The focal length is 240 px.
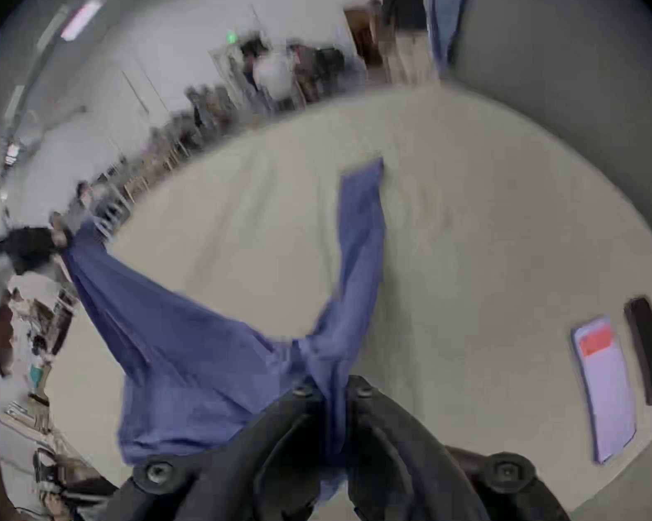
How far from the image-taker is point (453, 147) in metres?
0.454

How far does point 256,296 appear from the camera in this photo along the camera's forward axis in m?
0.356

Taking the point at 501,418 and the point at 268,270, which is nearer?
the point at 501,418

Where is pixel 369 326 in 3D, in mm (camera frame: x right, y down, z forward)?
(52, 77, 267)

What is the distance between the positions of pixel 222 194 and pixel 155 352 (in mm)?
522

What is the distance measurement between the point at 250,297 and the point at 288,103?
13.589 ft

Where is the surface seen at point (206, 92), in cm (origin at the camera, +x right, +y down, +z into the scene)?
(-256.5, -369.4, 384.5)

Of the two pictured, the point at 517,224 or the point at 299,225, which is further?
the point at 299,225

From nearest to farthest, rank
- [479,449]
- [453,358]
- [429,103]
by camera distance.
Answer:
1. [479,449]
2. [453,358]
3. [429,103]

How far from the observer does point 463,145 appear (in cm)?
45.1

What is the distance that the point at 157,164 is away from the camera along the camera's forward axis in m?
4.188

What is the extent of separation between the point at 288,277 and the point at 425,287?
0.658ft

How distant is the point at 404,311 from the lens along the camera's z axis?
10.39 inches

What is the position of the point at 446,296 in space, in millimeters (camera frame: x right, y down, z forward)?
(145, 41, 257)

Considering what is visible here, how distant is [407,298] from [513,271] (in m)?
0.151

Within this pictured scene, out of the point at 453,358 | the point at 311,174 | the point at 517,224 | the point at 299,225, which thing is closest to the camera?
the point at 453,358

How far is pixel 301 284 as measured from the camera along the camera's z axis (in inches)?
13.42

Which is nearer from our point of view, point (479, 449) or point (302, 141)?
point (479, 449)

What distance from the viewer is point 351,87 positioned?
3872 mm

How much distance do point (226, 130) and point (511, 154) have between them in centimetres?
551.1

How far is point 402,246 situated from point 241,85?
4086 mm

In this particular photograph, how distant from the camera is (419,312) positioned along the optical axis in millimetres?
257

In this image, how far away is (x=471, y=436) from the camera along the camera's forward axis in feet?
0.503
